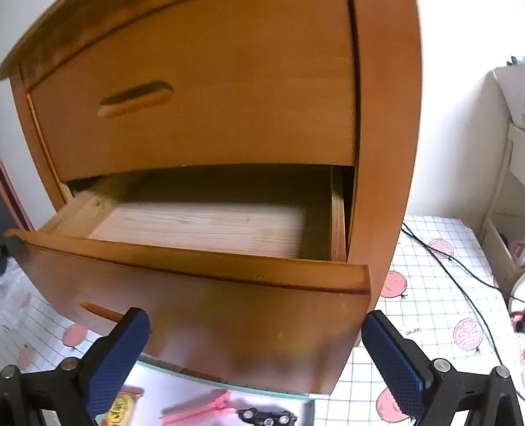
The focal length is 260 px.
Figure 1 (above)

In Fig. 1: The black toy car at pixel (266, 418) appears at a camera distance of 231 mm.
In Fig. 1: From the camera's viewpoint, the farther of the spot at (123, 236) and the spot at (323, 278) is the spot at (123, 236).
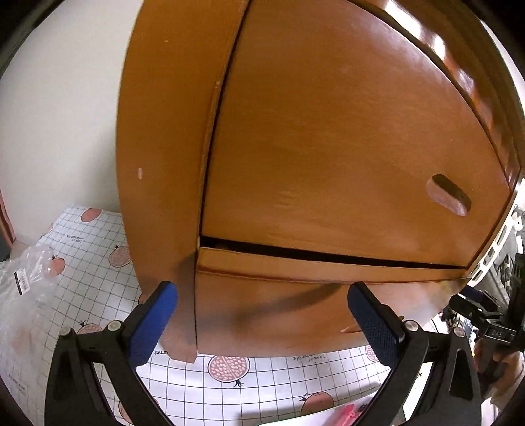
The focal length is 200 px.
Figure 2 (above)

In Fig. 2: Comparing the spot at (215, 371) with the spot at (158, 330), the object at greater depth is the spot at (215, 371).
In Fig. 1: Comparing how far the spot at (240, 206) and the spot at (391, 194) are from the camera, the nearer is the spot at (391, 194).
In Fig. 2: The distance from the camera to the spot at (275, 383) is 259 mm.
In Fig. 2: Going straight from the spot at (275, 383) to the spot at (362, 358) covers 194 mm.
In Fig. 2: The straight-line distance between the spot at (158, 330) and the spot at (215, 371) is 255 mm.
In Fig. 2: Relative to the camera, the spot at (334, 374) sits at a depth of 282 mm.
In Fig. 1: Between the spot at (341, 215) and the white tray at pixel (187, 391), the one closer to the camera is the spot at (341, 215).
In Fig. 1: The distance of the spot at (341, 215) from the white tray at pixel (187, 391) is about 321 mm.
